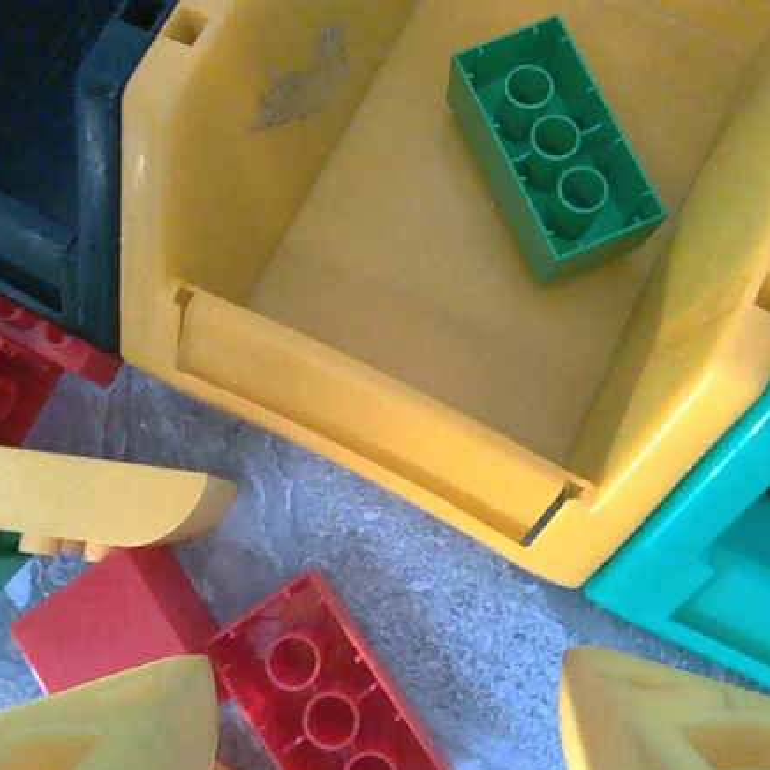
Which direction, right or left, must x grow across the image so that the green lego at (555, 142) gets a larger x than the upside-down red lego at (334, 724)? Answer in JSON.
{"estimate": "right"}
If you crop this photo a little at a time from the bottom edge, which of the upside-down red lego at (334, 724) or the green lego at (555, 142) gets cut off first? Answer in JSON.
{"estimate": "the upside-down red lego"}
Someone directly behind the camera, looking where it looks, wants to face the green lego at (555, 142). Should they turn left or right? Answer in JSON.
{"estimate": "right"}
